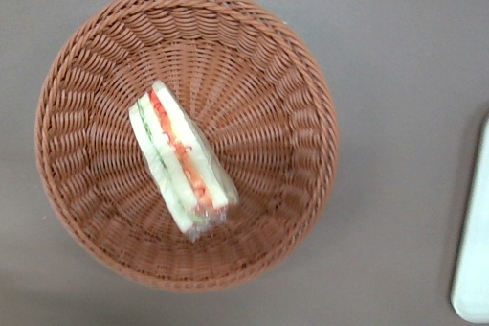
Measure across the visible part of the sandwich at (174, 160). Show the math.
Actual size ≈ 5.6 cm
Edges: (151, 175), (206, 141)
Size in the image = sqrt((206 - 151)^2 + (175 - 141)^2) = 65 px
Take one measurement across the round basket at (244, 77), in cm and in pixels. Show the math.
Actual size ≈ 28.8 cm
Edges: (35, 138), (337, 138)
Size in the image = 337 - 35 = 302 px
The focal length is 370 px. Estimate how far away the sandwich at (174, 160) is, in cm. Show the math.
Depth = focal length * actual size / size in the image = 370 * 5.6 / 65 = 31.9 cm
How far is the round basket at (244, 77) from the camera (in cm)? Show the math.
Depth = focal length * actual size / size in the image = 370 * 28.8 / 302 = 35.3 cm
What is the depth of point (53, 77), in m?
0.340
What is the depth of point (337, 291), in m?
0.460
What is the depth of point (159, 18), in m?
0.333
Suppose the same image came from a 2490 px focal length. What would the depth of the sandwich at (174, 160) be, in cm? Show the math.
Depth = focal length * actual size / size in the image = 2490 * 5.6 / 65 = 214.5 cm
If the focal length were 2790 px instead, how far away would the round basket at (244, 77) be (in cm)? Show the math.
Depth = focal length * actual size / size in the image = 2790 * 28.8 / 302 = 266.1 cm
